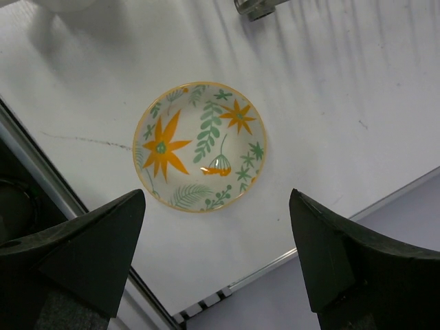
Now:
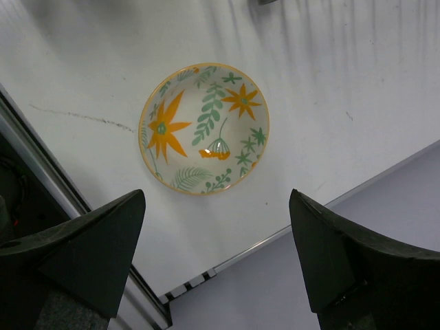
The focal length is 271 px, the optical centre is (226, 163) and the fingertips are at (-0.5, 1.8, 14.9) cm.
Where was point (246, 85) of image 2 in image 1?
[238, 101]
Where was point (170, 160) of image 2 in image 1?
[171, 178]
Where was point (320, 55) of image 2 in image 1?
[322, 64]
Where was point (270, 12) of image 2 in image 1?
[264, 27]
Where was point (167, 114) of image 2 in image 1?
[166, 134]
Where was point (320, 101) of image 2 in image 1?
[327, 111]
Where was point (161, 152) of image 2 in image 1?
[161, 171]
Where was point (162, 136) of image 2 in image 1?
[162, 155]
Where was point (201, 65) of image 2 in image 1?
[189, 85]
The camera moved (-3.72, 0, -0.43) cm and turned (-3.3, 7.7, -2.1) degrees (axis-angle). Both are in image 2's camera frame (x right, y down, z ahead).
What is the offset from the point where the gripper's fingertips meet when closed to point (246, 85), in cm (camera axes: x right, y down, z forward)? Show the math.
In image 1: (238, 101)
Lens distortion: small
Without the rotation = (238, 101) rotated by (3.3, -7.7, 2.1) degrees = (204, 84)
Shift in x = 204 − 246 = -42 px
Pixels from centre = 204 − 226 = -22 px
Depth = (focal length × move right − pixels from centre × move ahead) / shift = (271 × (-3.72) − (-22) × (-0.43)) / (-42) = (-1008.12 − 9.46) / (-42) = -1017.58 / (-42) = 24.2 cm
Right of the camera = (x − centre x) × depth / focal length = (246 − 226) × 24.2 / 271 = 1.8 cm
Down from the camera = (y − centre y) × depth / focal length = (85 − 163) × 24.2 / 271 = -7.0 cm
From the fingertips = (right, down, depth) − fingertips = (1.8, -7.0, 24.2) − (-0.5, 1.8, 14.9) = (2.3, -8.8, 9.3) cm
Between the fingers? no
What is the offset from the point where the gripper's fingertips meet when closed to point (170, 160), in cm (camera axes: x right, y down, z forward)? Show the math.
In image 1: (171, 178)
Lens distortion: small
Without the rotation = (171, 178) rotated by (3.3, -7.7, 2.1) degrees = (132, 160)
Shift in x = 132 − 170 = -38 px
Pixels from centre = 132 − 226 = -94 px
Depth = (focal length × move right − pixels from centre × move ahead) / shift = (271 × (-3.72) − (-94) × (-0.43)) / (-38) = (-1008.12 − 40.42) / (-38) = -1048.54 / (-38) = 27.6 cm
Right of the camera = (x − centre x) × depth / focal length = (170 − 226) × 27.6 / 271 = -5.7 cm
Down from the camera = (y − centre y) × depth / focal length = (160 − 163) × 27.6 / 271 = -0.3 cm
From the fingertips = (right, down, depth) − fingertips = (-5.7, -0.3, 27.6) − (-0.5, 1.8, 14.9) = (-5.2, -2.1, 12.7) cm
Between the fingers? no
